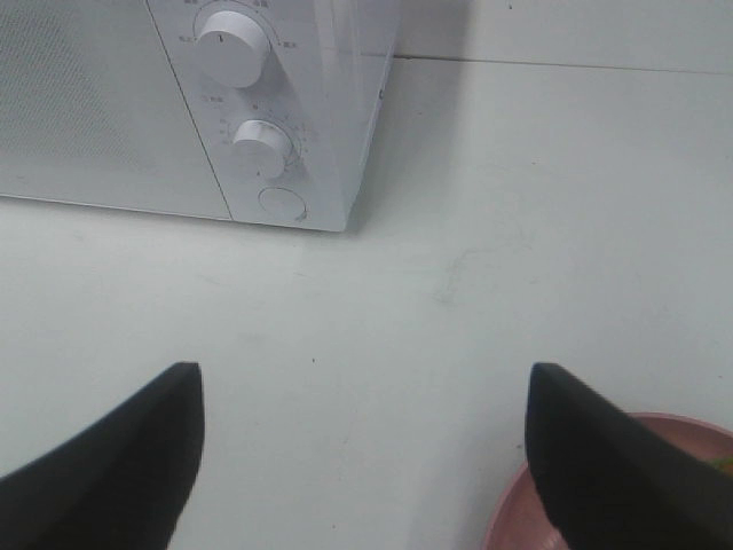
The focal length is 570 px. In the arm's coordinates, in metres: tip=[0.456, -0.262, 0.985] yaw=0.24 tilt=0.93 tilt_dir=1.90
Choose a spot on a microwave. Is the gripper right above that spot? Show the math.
Microwave: pixel (220, 109)
Going straight down, the gripper lands at: (408, 535)
Gap right in the image ≈ -0.103 m
Gap up in the image ≈ 0.232 m
Image right, in the arm's axes = (cos(yaw), sin(yaw)) = (cos(0.24), sin(0.24)) = (0.971, 0.238)
Image up, in the arm's axes = (-sin(yaw), cos(yaw)) = (-0.238, 0.971)
Move = gap right × image right + gap up × image up = -0.103 × (0.971, 0.238) + 0.232 × (-0.238, 0.971) = (-0.155, 0.201) m
Goal = tip + move = (0.456, -0.262) + (-0.155, 0.201) = (0.301, -0.061) m
Length of the move = √((-0.155)² + 0.201²) = 0.254 m
Lined up (within 0.02 m)? 0.254 ≥ 0.02, so no
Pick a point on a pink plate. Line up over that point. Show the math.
Pink plate: pixel (520, 526)
Going straight down, the gripper lands at: (408, 535)
Gap right in the image ≈ 0.062 m
Gap up in the image ≈ 0.003 m
Image right, in the arm's axes = (cos(yaw), sin(yaw)) = (cos(0.24), sin(0.24)) = (0.971, 0.238)
Image up, in the arm's axes = (-sin(yaw), cos(yaw)) = (-0.238, 0.971)
Move = gap right × image right + gap up × image up = 0.062 × (0.971, 0.238) + 0.003 × (-0.238, 0.971) = (0.059, 0.018) m
Goal = tip + move = (0.456, -0.262) + (0.059, 0.018) = (0.515, -0.244) m
Length of the move = √(0.059² + 0.018²) = 0.062 m
Lined up before the move (within 0.02 m)? 0.062 ≥ 0.02, so no
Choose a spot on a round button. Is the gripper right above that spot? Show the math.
Round button: pixel (233, 45)
Going straight down, the gripper lands at: (408, 535)
Gap right in the image ≈ -0.075 m
Gap up in the image ≈ 0.215 m
Image right, in the arm's axes = (cos(yaw), sin(yaw)) = (cos(0.24), sin(0.24)) = (0.971, 0.238)
Image up, in the arm's axes = (-sin(yaw), cos(yaw)) = (-0.238, 0.971)
Move = gap right × image right + gap up × image up = -0.075 × (0.971, 0.238) + 0.215 × (-0.238, 0.971) = (-0.124, 0.191) m
Goal = tip + move = (0.456, -0.262) + (-0.124, 0.191) = (0.332, -0.071) m
Length of the move = √((-0.124)² + 0.191²) = 0.228 m
Lined up (within 0.02 m)? 0.228 ≥ 0.02, so no
